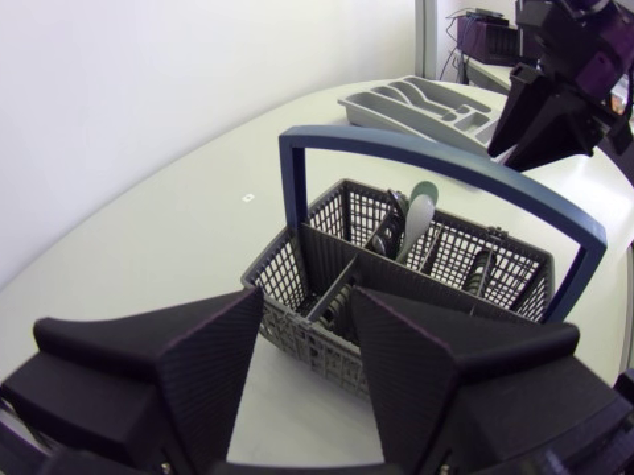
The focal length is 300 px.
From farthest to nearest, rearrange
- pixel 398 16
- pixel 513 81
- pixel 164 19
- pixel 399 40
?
pixel 399 40 > pixel 398 16 > pixel 164 19 > pixel 513 81

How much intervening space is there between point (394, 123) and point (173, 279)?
45.9cm

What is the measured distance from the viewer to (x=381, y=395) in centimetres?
8.2

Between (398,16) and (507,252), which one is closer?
(507,252)

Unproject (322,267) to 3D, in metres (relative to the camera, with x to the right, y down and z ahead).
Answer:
(0.006, 0.027, 0.275)

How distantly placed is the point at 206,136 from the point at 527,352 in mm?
739

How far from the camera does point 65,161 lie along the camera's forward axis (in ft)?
1.391

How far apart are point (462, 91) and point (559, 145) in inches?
29.41

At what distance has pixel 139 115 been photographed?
0.511m

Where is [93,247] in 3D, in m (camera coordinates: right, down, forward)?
(-0.407, 0.026, 0.436)

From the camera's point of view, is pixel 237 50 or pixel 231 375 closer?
pixel 231 375

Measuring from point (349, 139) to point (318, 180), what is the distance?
0.343 m

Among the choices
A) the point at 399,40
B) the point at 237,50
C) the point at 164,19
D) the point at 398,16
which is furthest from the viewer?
the point at 399,40

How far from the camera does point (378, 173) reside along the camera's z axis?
1.626 feet

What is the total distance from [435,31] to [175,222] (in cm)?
92.9

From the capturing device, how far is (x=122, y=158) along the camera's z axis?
20.70 inches

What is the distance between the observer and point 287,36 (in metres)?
0.678

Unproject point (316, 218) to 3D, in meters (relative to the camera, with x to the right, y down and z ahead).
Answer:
(-0.001, -0.018, 0.281)

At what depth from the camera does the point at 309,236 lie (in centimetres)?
25.6

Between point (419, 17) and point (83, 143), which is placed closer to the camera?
point (83, 143)

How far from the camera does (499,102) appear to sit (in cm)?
70.4

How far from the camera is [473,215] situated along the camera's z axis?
0.403 meters

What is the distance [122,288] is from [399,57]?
4.189ft
